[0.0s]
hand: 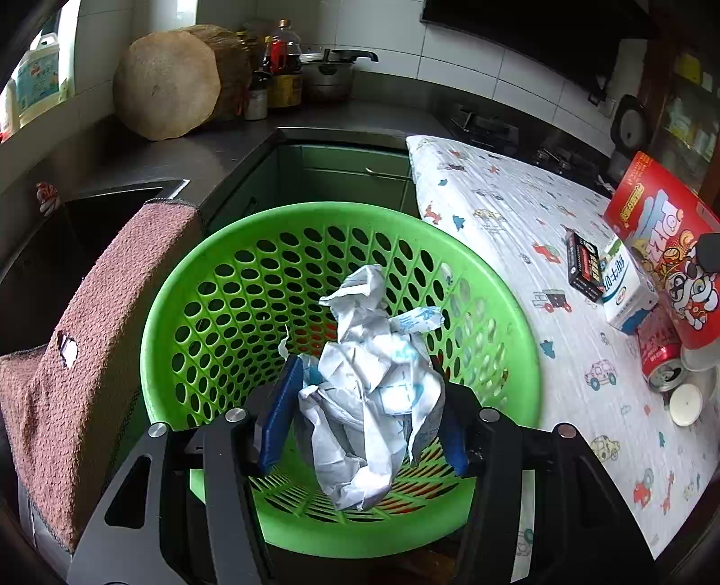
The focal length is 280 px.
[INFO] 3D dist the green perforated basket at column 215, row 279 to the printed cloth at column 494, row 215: 31.9 centimeters
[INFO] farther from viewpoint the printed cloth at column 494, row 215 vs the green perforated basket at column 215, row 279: the printed cloth
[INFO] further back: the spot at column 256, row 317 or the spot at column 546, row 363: the spot at column 256, row 317
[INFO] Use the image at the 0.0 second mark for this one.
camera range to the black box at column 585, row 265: 24.1 centimeters
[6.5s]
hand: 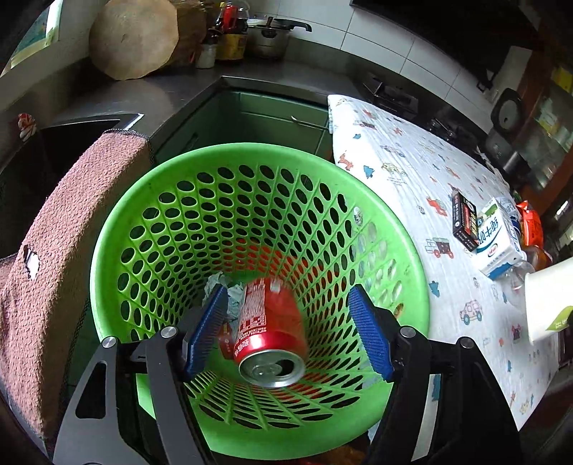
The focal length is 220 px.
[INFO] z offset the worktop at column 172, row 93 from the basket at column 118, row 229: 22.0 centimeters
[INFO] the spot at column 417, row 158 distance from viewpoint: 35.8 centimeters
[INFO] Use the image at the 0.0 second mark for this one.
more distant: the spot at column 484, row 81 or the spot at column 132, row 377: the spot at column 484, row 81
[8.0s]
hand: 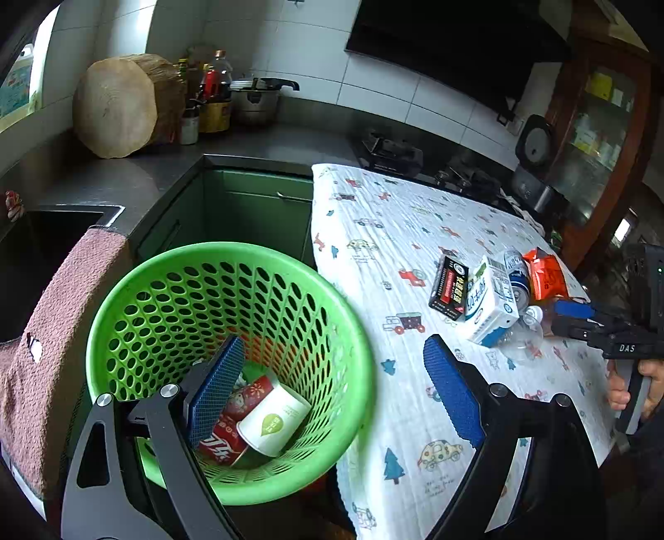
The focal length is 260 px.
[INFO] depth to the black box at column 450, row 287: 31.6 centimeters
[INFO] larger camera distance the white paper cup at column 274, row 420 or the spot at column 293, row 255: the spot at column 293, row 255
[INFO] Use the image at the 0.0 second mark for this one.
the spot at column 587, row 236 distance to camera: 33.5 centimeters
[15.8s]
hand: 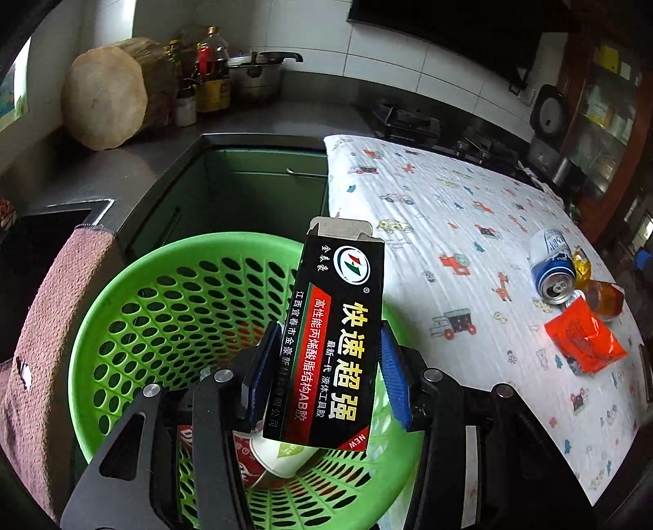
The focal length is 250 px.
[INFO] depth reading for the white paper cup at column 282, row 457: 19.7 centimeters
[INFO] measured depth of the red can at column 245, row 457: 19.5 centimeters
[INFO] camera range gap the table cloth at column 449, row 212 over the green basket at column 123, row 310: 18.1 centimeters
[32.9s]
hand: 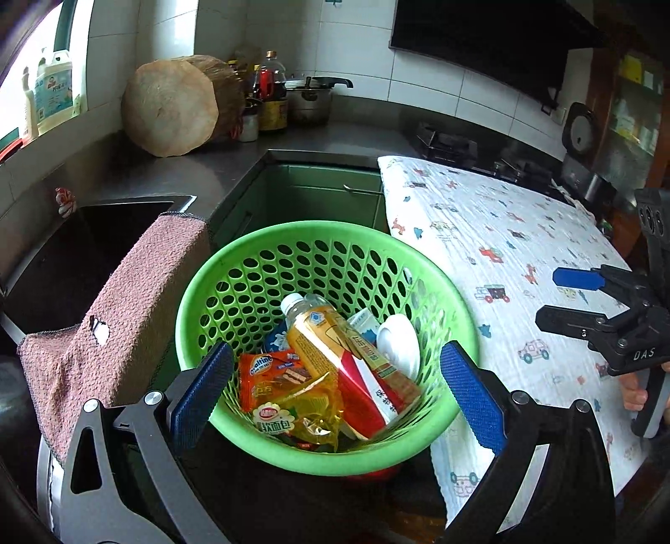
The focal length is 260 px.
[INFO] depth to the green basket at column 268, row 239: 29.2 centimeters
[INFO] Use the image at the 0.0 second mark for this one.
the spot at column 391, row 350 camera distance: 9.2 centimeters
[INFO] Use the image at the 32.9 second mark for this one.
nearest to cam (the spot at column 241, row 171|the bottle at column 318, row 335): the bottle at column 318, row 335
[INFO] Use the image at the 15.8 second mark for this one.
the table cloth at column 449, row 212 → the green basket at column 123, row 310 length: 42.8 centimeters
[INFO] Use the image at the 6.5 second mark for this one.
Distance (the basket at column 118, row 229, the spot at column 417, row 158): 46.1 centimeters
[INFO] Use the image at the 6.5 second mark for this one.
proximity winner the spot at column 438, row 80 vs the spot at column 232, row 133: the spot at column 232, row 133
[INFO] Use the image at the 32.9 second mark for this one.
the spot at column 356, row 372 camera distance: 21.4 centimeters
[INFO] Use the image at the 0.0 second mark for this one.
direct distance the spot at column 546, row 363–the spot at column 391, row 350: 15.9 centimeters
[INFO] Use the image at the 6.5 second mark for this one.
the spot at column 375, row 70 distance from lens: 81.1 centimeters
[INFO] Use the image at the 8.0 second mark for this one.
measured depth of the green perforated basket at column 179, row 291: 27.6 centimeters
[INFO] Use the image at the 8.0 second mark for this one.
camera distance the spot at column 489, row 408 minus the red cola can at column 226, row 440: -17.2 centimeters
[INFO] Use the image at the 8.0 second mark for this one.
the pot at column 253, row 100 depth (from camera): 70.5 centimeters
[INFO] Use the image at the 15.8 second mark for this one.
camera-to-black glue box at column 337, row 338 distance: 10.8 centimeters
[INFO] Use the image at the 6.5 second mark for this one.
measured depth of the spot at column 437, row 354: 6.0 centimeters
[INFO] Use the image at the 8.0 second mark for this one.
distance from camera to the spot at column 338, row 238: 38.0 centimeters
